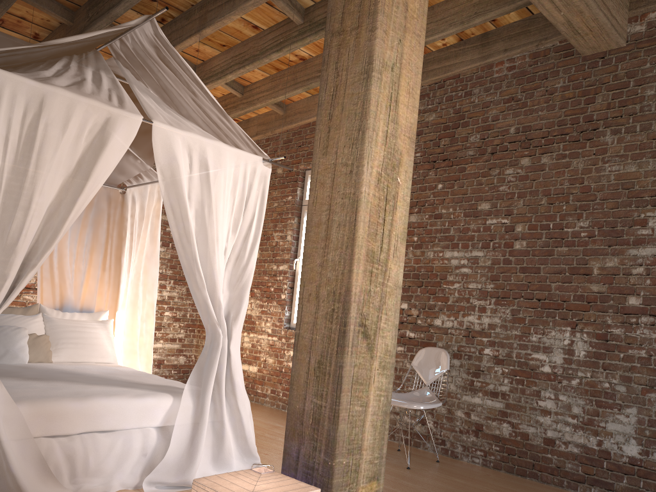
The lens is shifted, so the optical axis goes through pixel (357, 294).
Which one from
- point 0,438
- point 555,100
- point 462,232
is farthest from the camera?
point 462,232

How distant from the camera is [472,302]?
15.3 ft

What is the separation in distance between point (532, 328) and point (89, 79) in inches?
134

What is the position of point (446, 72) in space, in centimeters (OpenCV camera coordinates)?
(79, -197, 501)

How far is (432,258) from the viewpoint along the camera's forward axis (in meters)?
4.99

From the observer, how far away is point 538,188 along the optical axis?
4.37 meters

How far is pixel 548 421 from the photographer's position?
415cm

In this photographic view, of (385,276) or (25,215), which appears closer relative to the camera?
(385,276)

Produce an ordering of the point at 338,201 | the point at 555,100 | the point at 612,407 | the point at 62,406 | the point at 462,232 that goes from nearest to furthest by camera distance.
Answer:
the point at 338,201 < the point at 62,406 < the point at 612,407 < the point at 555,100 < the point at 462,232

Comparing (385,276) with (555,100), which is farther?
(555,100)

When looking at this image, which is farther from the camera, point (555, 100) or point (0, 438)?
point (555, 100)

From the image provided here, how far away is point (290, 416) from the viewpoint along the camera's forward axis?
215 centimetres

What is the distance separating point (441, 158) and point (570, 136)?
116 centimetres

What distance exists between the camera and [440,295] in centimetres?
490

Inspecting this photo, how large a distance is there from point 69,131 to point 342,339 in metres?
1.93

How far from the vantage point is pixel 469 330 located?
4.67 m

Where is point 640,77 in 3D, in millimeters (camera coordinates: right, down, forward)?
(1978, -1517, 3937)

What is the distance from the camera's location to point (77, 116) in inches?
114

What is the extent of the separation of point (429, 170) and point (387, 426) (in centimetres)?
339

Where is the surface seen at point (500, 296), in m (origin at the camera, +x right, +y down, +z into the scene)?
(1.15, 0.02, 4.51)

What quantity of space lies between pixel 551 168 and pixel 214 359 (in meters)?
2.85

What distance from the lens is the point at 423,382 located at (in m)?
4.72

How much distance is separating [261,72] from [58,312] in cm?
302
